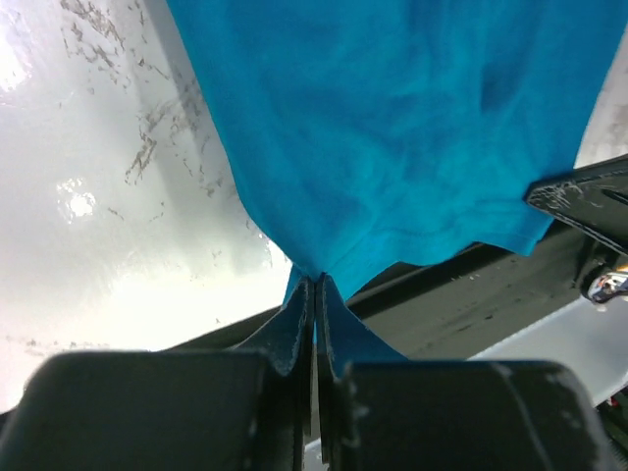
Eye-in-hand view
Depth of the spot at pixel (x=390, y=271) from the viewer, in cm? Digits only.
24
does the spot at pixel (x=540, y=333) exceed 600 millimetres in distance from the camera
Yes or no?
No.
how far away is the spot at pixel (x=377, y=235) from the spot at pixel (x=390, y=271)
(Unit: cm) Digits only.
5
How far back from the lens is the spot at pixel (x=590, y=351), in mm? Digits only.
531
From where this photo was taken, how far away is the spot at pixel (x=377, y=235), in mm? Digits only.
193
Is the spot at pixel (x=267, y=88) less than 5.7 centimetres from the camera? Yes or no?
No.
